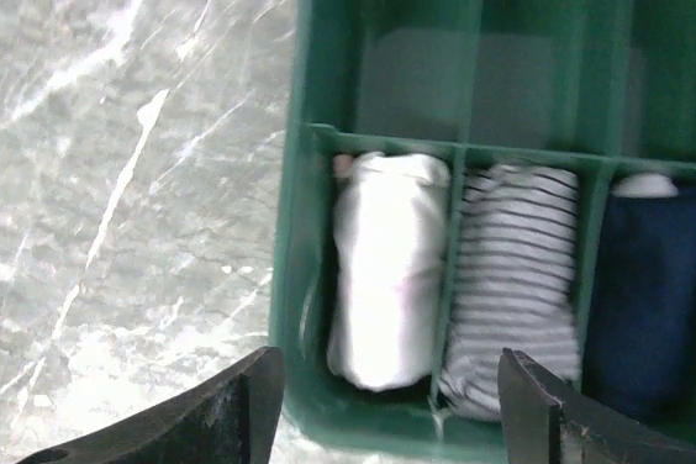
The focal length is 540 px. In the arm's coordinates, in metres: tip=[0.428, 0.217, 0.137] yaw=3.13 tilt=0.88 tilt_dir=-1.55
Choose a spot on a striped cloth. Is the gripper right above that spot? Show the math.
Striped cloth: at (512, 307)
Where the gripper would land: (405, 339)
Offset right in the picture ≈ 0.045 m
Offset up in the picture ≈ 0.013 m
Picture right, in the arm's axes = (cos(yaw), sin(yaw)) = (cos(3.13), sin(3.13)) = (-1.000, 0.012)
Picture up, in the arm's axes = (-sin(yaw), cos(yaw)) = (-0.012, -1.000)
Move = offset right · picture right + offset up · picture up = 0.045 · (-1.000, 0.012) + 0.013 · (-0.012, -1.000) = (-0.045, -0.012) m
Target = tip + move = (0.428, 0.217) + (-0.045, -0.012) = (0.383, 0.205) m
Length of the move = √((-0.045)² + (-0.012)²) = 0.047 m
Lined up (within 0.02 m)? 0.047 ≥ 0.02, so no
